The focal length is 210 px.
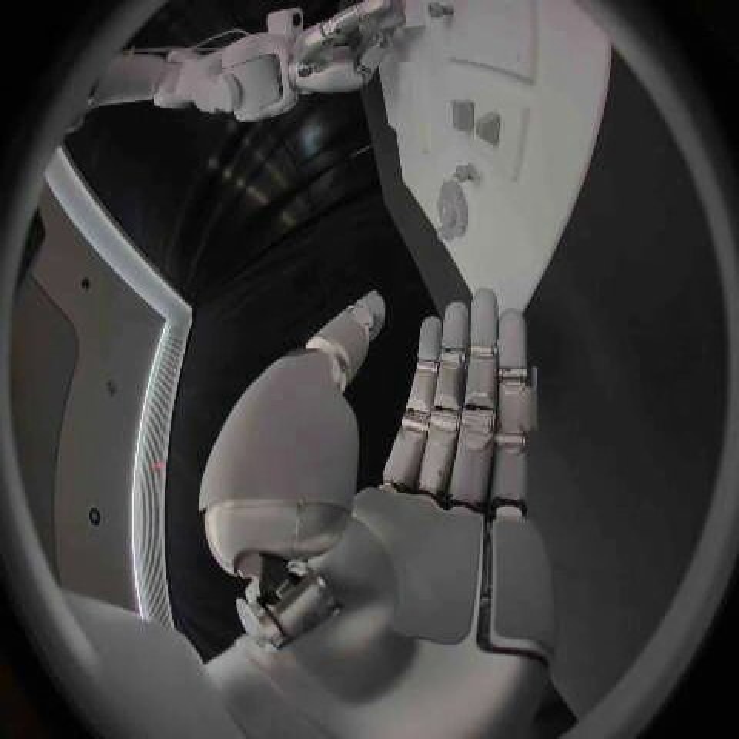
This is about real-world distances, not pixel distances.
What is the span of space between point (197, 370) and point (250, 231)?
95.0cm

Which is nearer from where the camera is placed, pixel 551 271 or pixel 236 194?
pixel 551 271

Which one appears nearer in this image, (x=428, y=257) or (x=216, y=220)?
(x=428, y=257)

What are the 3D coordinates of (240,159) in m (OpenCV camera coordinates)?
(-0.716, -0.918, 0.789)

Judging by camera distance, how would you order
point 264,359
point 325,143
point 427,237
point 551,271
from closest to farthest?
point 551,271, point 427,237, point 325,143, point 264,359

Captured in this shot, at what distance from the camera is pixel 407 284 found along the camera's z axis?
1305 mm

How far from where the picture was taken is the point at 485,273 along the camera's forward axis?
186 millimetres

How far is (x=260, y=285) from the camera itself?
4.727ft

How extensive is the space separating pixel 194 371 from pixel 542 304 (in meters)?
1.973

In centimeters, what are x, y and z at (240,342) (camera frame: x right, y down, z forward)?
(-97.2, -16.7, 137.6)

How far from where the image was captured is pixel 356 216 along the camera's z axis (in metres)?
1.418

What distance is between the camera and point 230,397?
129.3 cm

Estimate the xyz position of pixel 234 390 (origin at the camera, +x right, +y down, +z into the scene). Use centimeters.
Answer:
(-97.4, 10.9, 130.4)

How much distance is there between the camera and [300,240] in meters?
1.444

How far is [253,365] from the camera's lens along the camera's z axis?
1336 millimetres

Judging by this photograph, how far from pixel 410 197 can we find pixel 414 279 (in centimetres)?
97.5

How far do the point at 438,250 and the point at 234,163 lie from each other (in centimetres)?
124.5

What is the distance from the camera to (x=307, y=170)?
1012mm

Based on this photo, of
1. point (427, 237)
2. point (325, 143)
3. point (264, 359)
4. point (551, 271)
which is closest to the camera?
point (551, 271)

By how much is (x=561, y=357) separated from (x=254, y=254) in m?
1.822

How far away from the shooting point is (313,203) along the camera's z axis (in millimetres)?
1257

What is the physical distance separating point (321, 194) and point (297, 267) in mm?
448

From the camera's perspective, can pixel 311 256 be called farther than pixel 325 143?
Yes
